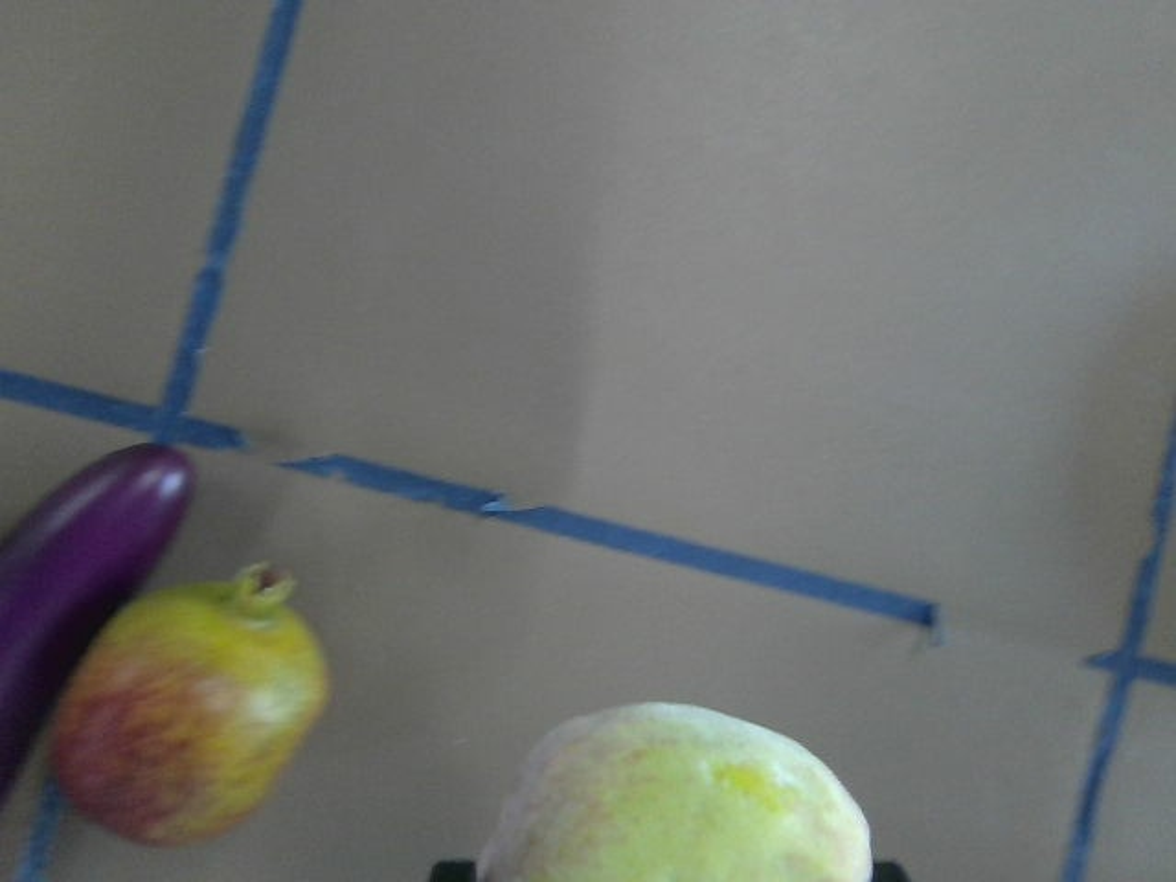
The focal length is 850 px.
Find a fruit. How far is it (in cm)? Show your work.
Location: (193, 697)
Edge pixels: (97, 636), (285, 762)
Span in the image = sqrt((285 - 97)**2 + (762 - 636)**2) = 226 px
True span ~ 6.6 cm
Depth = focal length * true span / span in the image = 850 * 6.6 / 226 = 24.8 cm
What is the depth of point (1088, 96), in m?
0.359
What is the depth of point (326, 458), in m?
0.315
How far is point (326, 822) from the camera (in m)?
0.313
